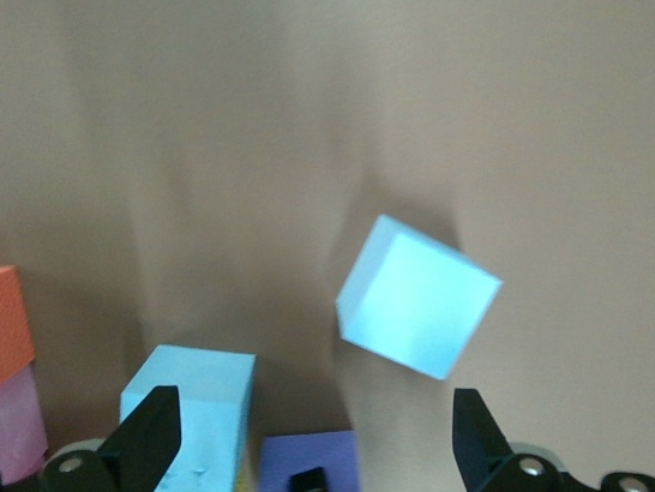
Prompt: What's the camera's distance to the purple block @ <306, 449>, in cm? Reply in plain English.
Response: The distance from the camera to the purple block @ <306, 449> is 29.4 centimeters.

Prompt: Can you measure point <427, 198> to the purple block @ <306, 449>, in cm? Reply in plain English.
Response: Measured point to point, point <427, 198> and the purple block @ <306, 449> are 17.4 centimeters apart.

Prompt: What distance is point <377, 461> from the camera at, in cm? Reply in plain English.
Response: The camera sees point <377, 461> at a depth of 31.8 centimeters.

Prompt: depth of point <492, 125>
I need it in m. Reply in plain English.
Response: Seen from the camera, point <492, 125> lies at a depth of 0.274 meters.

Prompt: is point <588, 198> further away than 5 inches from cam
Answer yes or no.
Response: yes

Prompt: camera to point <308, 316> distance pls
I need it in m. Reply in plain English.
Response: From the lens, point <308, 316> is about 0.294 meters away.

